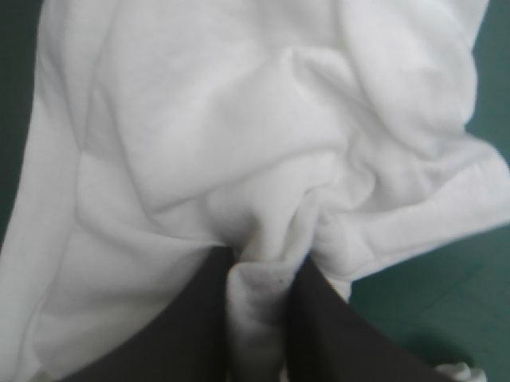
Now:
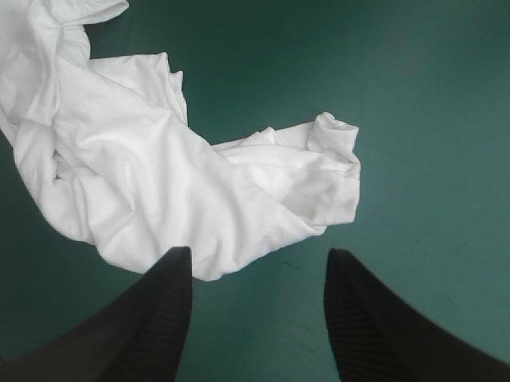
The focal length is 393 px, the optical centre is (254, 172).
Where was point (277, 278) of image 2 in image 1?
out of view
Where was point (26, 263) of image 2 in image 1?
out of view
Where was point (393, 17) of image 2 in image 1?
out of view
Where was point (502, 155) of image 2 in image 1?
out of view
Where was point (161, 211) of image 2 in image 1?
out of view
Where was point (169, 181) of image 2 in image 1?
out of view
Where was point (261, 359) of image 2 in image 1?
out of view
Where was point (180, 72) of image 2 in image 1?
out of view
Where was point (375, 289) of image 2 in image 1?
on the gripper
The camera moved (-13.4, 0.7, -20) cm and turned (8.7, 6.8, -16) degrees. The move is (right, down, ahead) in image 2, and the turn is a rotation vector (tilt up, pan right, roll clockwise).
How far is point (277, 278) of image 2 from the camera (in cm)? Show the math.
In image 1: out of view, so can't triangulate
Estimated depth ≈ 32.6 cm
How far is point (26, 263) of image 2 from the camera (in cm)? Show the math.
In image 1: out of view, so can't triangulate
Estimated depth ≈ 32.8 cm
